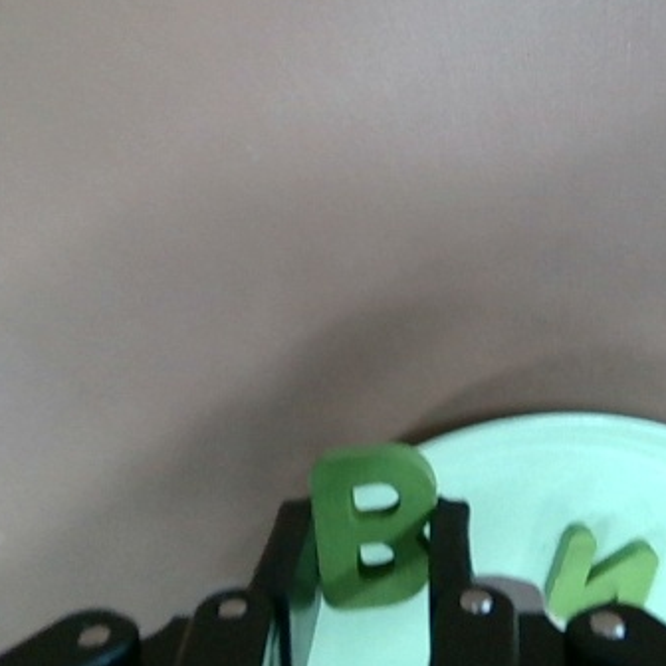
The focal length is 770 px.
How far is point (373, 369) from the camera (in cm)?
23.4
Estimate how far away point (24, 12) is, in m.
0.22
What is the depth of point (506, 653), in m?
0.10
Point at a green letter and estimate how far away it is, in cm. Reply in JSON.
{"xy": [371, 552], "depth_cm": 15.8}
